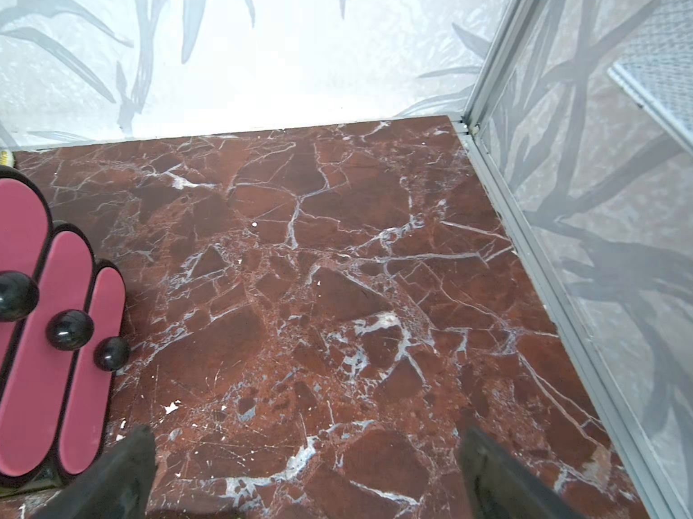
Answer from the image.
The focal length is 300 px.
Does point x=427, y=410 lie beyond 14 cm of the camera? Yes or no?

yes

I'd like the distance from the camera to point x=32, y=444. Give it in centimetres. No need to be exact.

18 cm

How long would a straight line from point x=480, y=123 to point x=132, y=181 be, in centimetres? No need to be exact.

58 cm

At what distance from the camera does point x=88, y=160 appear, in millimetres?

429 mm

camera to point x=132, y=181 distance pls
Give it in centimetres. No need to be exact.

41 cm

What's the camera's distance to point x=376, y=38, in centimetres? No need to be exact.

47 cm

